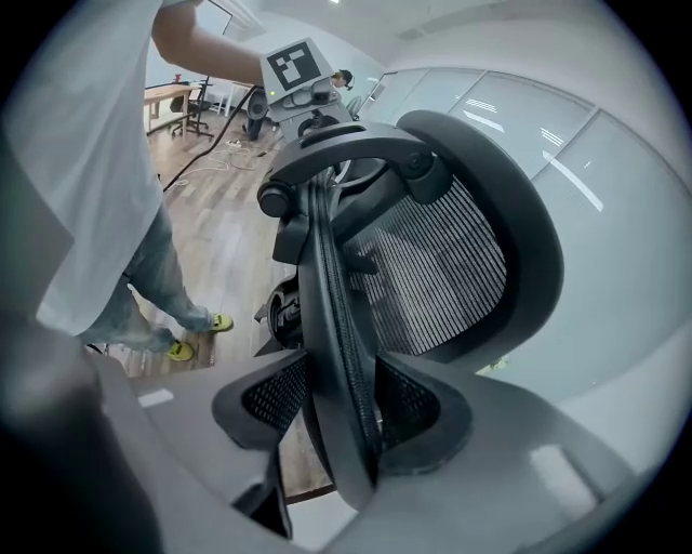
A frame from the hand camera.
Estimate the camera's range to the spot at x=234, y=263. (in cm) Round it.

Roughly 103 centimeters

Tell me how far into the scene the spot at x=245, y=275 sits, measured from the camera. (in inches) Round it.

Roughly 41 inches

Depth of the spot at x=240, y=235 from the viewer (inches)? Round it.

Roughly 46 inches

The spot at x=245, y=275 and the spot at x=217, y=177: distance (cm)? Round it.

Roughly 123 centimeters

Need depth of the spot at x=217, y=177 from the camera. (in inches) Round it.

Roughly 52 inches

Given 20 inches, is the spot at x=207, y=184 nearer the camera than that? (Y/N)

N

